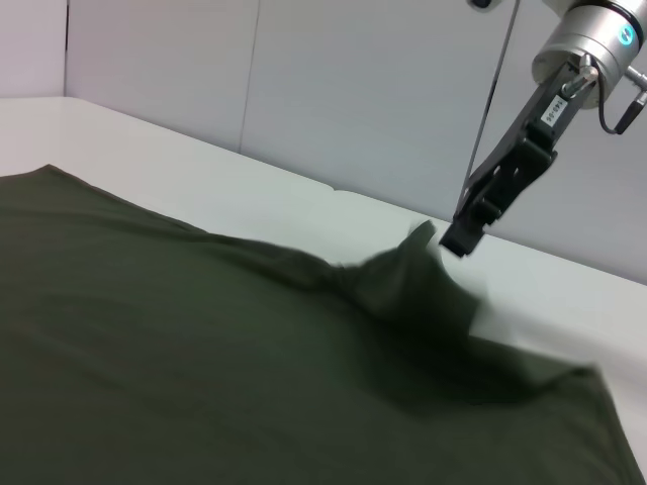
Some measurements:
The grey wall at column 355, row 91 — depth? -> approx. 915 mm
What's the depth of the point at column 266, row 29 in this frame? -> approx. 953 mm
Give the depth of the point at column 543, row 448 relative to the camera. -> approx. 417 mm
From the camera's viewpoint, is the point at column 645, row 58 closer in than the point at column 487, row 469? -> nope
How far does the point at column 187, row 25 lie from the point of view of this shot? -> approx. 1011 mm
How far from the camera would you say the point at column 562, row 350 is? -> approx. 567 mm
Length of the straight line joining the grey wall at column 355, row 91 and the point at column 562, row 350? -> approx. 505 mm
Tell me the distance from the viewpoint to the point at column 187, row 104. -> approx. 1056 mm
